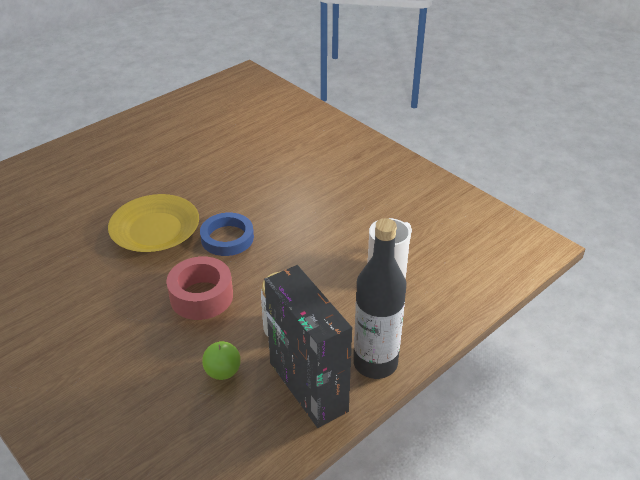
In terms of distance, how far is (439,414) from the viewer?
1.90m

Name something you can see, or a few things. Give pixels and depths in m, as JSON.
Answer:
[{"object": "box", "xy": [309, 344], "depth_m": 1.031}]

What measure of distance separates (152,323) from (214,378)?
18.5cm

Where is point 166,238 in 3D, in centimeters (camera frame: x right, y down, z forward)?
(-30.8, -0.3, 146.8)

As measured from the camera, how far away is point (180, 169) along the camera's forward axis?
1651 mm

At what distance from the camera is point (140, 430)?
113.4 cm

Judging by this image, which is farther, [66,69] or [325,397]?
[66,69]

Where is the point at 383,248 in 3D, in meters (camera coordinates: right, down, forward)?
(0.091, 0.012, 1.048)

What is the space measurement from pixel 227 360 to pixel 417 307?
1.208ft

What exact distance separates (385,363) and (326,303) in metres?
0.19

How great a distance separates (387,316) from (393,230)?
152mm

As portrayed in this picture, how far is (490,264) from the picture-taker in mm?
1415

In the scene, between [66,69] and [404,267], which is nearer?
[404,267]

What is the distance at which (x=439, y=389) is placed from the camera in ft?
6.42

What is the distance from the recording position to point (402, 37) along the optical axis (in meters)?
3.52

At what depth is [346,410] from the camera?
3.780 feet

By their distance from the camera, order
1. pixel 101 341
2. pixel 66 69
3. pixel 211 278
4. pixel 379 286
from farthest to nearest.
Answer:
pixel 66 69 > pixel 211 278 > pixel 101 341 > pixel 379 286

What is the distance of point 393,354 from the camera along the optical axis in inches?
46.50
